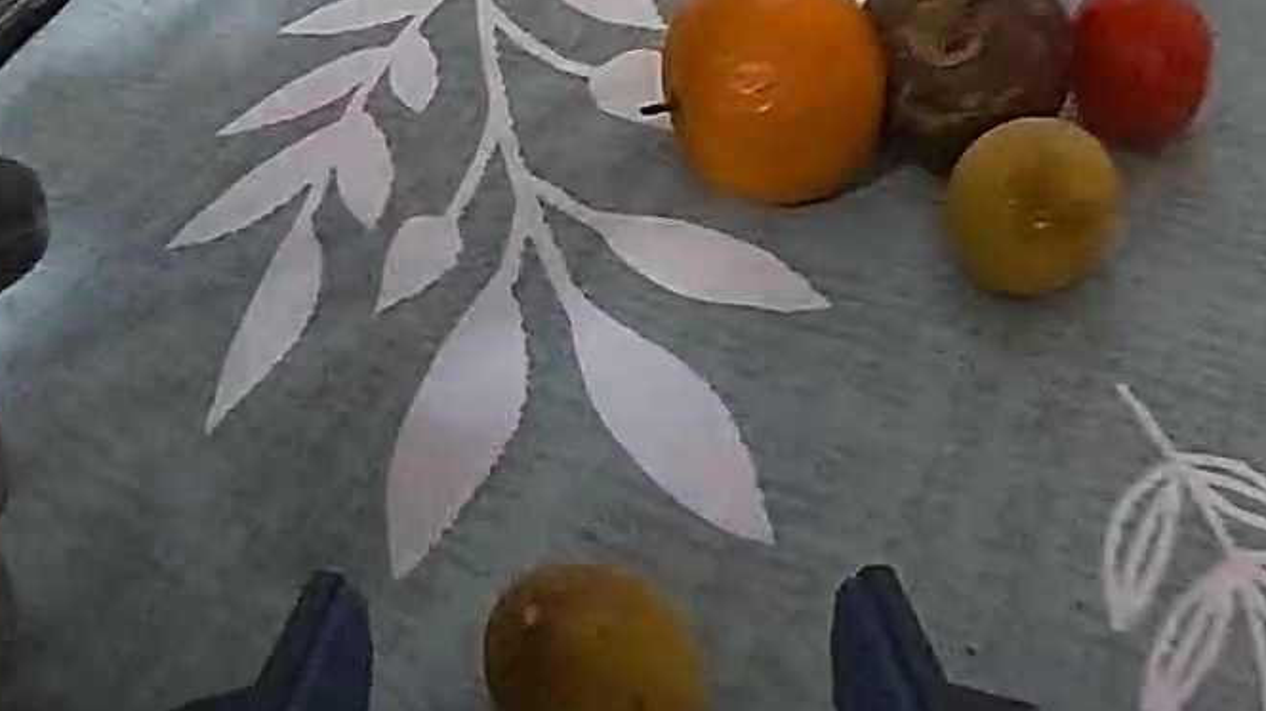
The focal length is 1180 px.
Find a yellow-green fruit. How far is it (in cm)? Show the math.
Location: (1032, 204)
Opposite edges: (1031, 119), (1031, 300)
Size in pixels = 300 - 119 = 181 px
Real size ≈ 2.8 cm
Distance = focal length * real size / size in pixels = 1180 * 2.8 / 181 = 18.3 cm
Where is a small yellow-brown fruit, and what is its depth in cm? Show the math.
Location: (592, 675)
Opposite edges: (485, 679), (706, 679)
Size in pixels = 706 - 485 = 221 px
Real size ≈ 2.6 cm
Distance = focal length * real size / size in pixels = 1180 * 2.6 / 221 = 13.9 cm
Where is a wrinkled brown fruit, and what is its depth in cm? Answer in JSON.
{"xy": [969, 56], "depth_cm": 18.7}
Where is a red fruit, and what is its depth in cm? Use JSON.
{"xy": [1141, 56], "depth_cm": 18.3}
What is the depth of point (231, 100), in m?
0.241
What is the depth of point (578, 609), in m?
0.132
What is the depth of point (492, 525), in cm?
16.3
